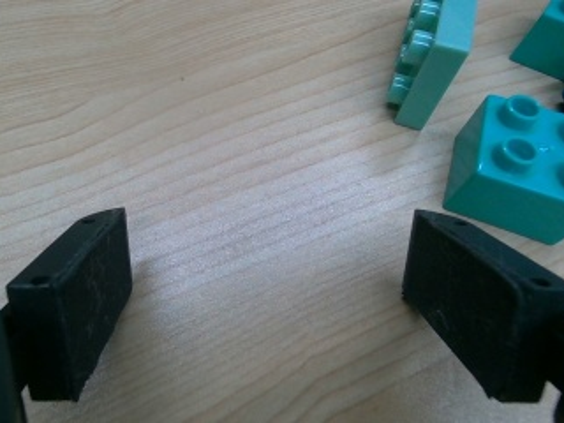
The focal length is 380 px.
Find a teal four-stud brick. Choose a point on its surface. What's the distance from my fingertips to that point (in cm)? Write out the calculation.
Where the fingertips would meet: pixel (263, 237), depth ≈ 11.4 cm
Teal four-stud brick: pixel (531, 166), depth ≈ 9.8 cm
Ahead = object depth - fingertip depth = 9.8 - 11.4 = -1.6 cm
Right of the fingertips ≈ 6.8 cm
Down from the fingertips ≈ -1.9 cm
Total distance = √(ahead² + right² + down²) = √((-1.6)² + 6.8² + (-1.9)²) = 7.2 cm
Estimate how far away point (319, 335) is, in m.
0.10
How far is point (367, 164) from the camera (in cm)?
12.4
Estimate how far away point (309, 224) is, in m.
0.11
